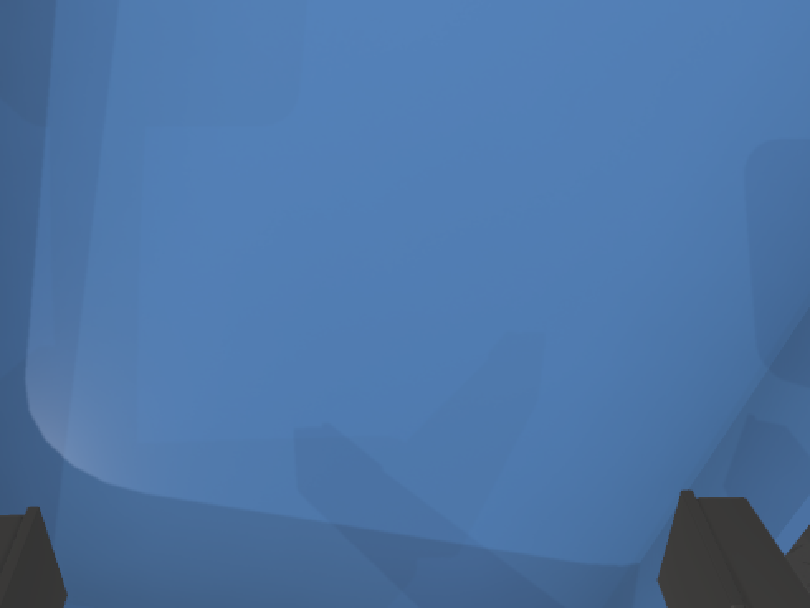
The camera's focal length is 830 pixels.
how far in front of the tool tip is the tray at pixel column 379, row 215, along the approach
Approximately 55 mm
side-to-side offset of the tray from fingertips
Right: 4 mm
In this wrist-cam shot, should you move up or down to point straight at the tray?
Up
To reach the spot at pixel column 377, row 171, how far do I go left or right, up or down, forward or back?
Right: 4 mm, then up: 26 mm, then forward: 55 mm
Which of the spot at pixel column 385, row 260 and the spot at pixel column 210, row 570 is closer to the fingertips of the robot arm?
The spot at pixel column 385, row 260
